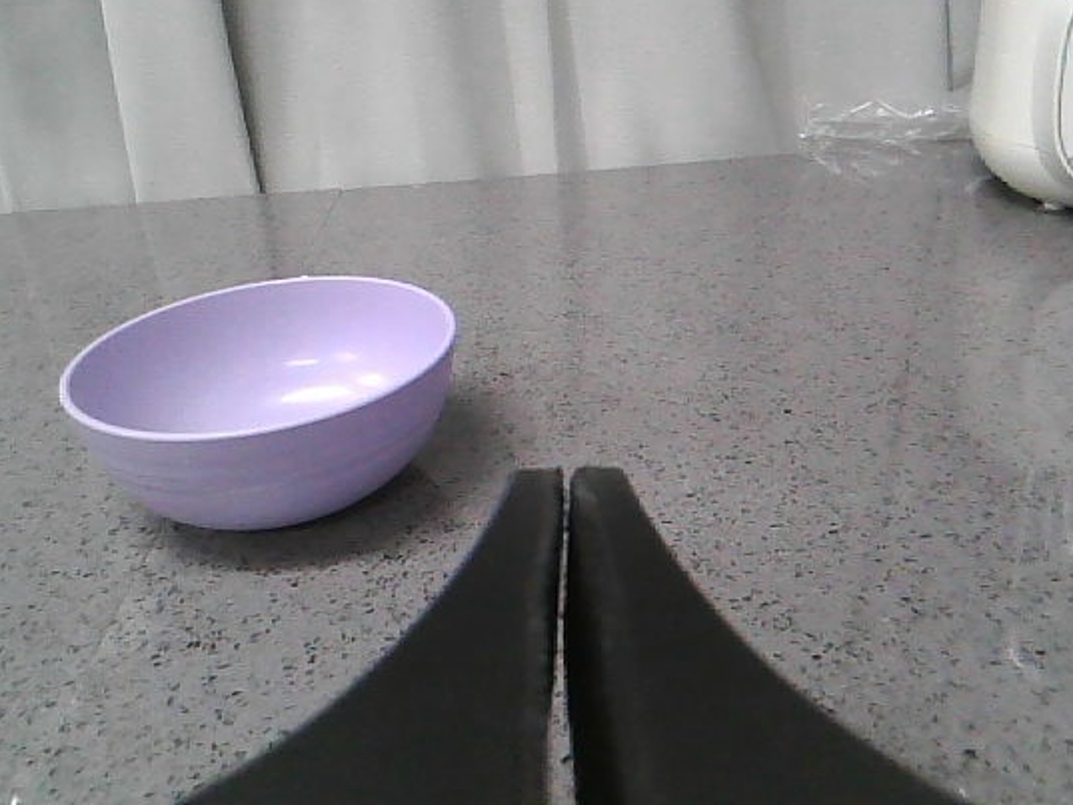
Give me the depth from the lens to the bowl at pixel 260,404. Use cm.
39.6

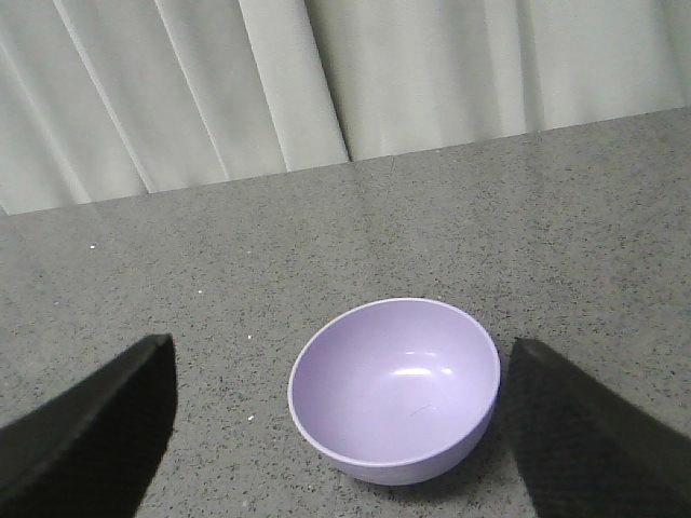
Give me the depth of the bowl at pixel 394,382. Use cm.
37.9

